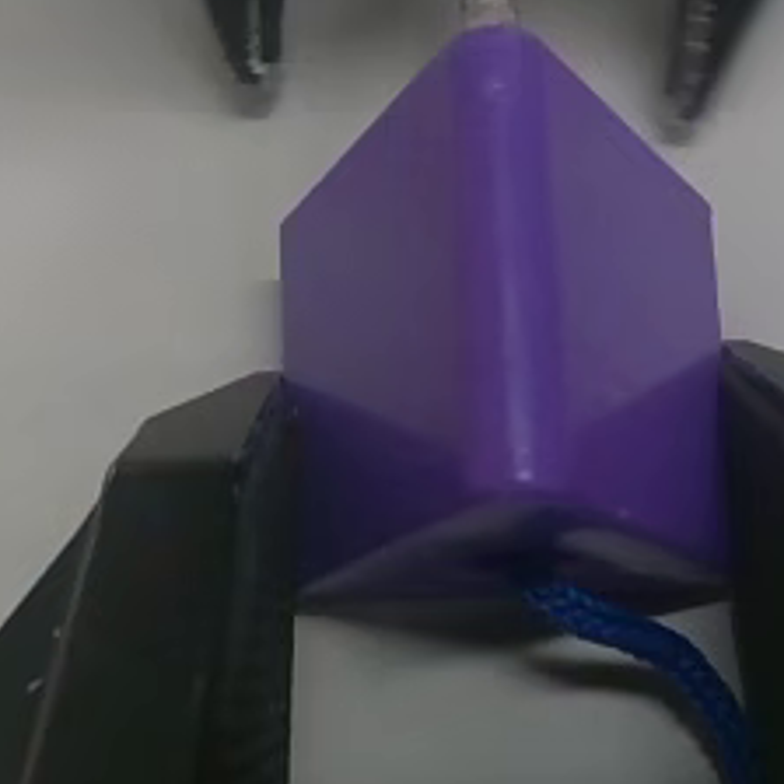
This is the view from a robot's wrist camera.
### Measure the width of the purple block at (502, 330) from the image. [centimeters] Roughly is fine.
Roughly 3 cm.

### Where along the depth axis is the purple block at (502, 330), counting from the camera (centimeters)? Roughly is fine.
8 cm from the camera.

